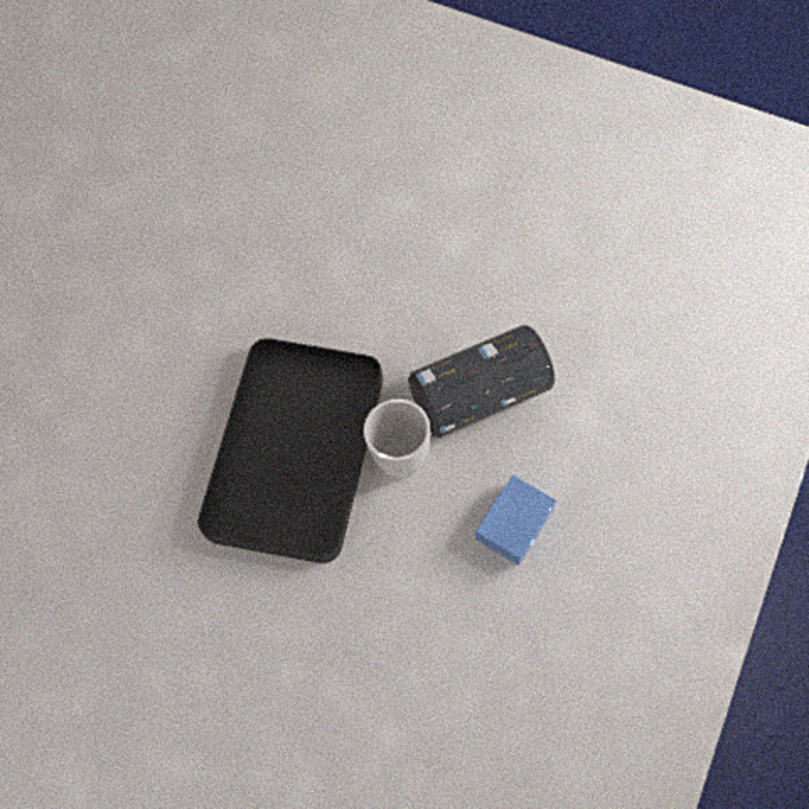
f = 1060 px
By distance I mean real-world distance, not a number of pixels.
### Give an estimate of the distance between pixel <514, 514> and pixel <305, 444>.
0.206m

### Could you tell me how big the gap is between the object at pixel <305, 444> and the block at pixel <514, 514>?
0.115m

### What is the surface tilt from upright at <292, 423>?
90 deg

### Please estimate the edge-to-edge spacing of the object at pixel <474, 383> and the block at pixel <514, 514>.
0.058m

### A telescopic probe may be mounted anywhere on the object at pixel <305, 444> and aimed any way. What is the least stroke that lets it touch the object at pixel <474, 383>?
0.029m

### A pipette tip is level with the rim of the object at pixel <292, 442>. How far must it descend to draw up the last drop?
0.018m

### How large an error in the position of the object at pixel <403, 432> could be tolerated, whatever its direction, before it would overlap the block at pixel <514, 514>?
0.073m

